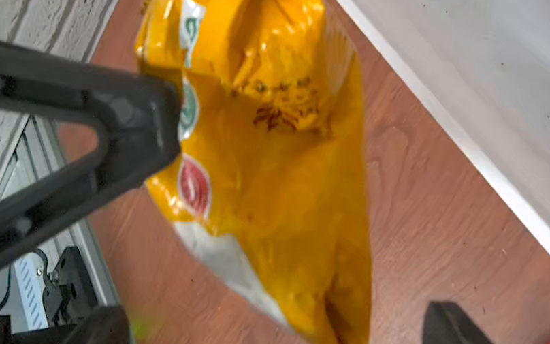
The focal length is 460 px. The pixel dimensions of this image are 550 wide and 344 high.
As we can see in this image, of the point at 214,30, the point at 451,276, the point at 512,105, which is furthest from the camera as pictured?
the point at 451,276

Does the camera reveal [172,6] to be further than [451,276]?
No

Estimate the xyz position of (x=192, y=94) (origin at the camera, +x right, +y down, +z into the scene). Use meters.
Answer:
(-0.016, -0.015, 0.090)

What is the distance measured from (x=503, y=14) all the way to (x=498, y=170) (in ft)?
0.314

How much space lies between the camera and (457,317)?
0.093 m

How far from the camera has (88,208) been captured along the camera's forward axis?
3.77 inches

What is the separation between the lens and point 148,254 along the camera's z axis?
41.0cm

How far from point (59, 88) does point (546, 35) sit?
0.700ft

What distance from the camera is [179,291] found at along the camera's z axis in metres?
0.381

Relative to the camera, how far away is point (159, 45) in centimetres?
9.2

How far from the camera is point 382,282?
26.5cm

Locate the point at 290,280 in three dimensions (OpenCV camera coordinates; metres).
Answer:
(0.003, 0.019, 0.097)

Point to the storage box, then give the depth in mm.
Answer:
(459, 67), 233 mm

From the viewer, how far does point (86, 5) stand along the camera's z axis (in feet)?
1.785

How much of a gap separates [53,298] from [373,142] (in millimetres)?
365

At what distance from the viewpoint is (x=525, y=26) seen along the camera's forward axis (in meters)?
0.214

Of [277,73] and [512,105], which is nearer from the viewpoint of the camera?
[277,73]

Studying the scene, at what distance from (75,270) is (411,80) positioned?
0.388 m
